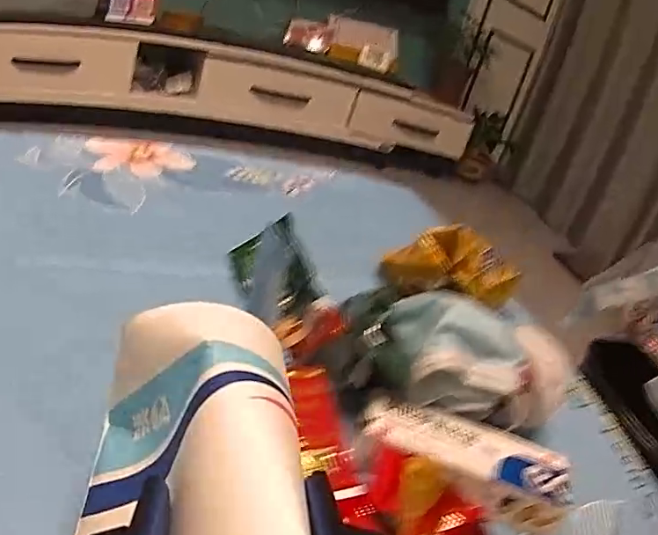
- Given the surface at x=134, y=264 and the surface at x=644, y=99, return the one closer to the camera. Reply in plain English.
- Checking the surface at x=134, y=264 against the surface at x=644, y=99, the one with less depth is the surface at x=134, y=264.
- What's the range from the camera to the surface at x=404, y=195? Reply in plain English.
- From where the picture was taken, the surface at x=404, y=195 is about 0.675 metres away.
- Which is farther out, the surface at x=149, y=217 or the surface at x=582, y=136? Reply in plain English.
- Between the surface at x=149, y=217 and the surface at x=582, y=136, the object deeper in the scene is the surface at x=582, y=136.
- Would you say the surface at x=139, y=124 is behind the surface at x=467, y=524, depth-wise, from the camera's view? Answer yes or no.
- Yes.
